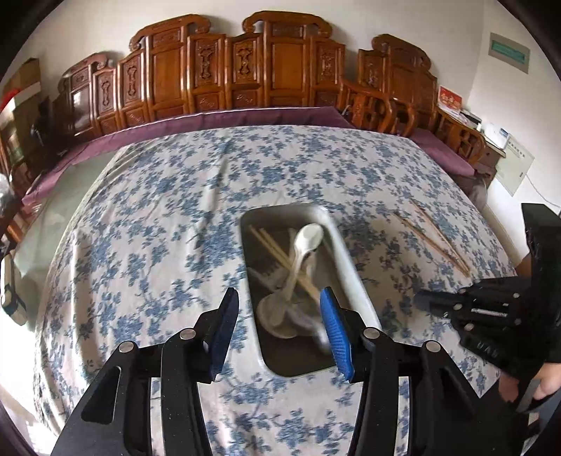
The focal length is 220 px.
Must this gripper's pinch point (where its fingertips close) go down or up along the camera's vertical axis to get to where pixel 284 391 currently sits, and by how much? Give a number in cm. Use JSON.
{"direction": "down", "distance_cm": 13.0}

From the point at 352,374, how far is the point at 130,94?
1.551 metres

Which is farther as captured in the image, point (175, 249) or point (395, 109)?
point (395, 109)

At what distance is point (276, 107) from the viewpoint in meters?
1.091

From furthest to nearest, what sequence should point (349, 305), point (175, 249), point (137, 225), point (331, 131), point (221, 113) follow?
point (221, 113)
point (331, 131)
point (137, 225)
point (175, 249)
point (349, 305)

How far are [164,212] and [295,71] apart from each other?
1146 millimetres

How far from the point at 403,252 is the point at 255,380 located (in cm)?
29.5

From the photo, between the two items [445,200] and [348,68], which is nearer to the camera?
[445,200]

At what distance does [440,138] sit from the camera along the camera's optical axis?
113.3 centimetres

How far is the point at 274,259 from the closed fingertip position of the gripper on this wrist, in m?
0.146

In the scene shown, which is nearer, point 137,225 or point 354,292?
point 354,292

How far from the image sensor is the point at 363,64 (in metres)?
0.949

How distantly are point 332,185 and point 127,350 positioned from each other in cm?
42.4

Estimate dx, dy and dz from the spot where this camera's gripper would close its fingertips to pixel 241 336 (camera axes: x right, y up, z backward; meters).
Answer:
(-0.045, -0.078, -0.099)

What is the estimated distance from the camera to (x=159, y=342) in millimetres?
211

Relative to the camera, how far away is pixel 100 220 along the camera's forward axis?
32.8 cm

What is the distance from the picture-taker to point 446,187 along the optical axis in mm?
478

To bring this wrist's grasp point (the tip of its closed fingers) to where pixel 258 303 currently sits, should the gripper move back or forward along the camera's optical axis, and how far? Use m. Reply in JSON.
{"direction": "forward", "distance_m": 0.098}

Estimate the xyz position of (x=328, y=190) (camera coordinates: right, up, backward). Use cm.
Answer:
(9.4, 9.4, -40.9)

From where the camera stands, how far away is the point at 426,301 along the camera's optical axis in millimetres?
159

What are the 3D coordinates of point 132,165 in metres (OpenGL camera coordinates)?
(-0.397, 0.198, -0.458)

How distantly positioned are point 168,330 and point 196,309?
47 millimetres

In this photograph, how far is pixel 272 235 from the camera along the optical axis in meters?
0.317

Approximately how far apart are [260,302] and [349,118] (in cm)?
114.2

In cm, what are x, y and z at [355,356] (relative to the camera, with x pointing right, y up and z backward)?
(2.9, -4.6, -7.2)

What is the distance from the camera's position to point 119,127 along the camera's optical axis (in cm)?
96.1

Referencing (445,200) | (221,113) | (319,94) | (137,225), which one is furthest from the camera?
(319,94)
